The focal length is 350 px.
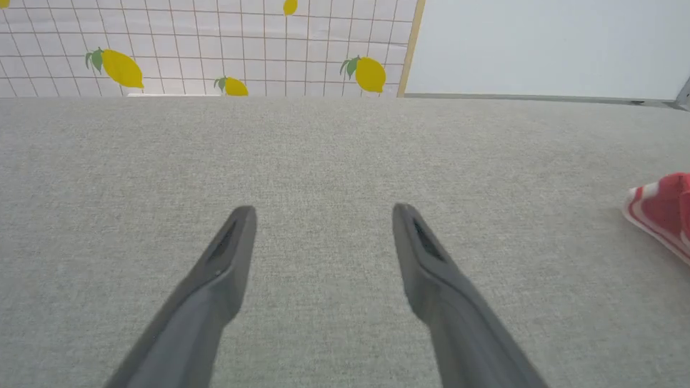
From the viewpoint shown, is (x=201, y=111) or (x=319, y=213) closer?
(x=319, y=213)

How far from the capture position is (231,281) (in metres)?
0.081

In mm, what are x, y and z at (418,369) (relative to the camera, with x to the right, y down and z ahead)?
(31, 75, 151)

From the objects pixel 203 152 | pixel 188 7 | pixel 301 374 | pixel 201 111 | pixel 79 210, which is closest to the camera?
pixel 301 374

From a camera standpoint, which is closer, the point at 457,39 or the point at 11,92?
the point at 11,92

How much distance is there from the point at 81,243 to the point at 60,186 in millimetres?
61

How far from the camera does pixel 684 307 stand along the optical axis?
0.645ft

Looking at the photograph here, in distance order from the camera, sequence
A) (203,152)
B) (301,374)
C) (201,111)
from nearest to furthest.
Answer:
(301,374) < (203,152) < (201,111)

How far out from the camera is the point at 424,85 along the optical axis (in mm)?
1109

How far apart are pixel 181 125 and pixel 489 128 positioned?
284mm

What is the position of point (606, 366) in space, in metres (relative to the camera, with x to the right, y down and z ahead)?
(0.119, 0.079, 0.165)

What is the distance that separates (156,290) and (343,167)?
0.148 meters

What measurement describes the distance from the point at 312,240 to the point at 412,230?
0.365 ft

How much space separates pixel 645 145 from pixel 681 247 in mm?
177

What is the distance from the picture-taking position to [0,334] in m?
0.134

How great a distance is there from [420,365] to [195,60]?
824mm

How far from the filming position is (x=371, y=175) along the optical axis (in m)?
0.253

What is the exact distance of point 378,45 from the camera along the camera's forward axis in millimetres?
846

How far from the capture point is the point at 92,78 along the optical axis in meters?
0.744

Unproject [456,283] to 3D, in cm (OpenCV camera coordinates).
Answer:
(2.4, 1.9, 7.7)

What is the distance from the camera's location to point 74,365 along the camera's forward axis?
0.430ft

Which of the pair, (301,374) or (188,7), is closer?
(301,374)

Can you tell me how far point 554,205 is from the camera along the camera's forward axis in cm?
25.2
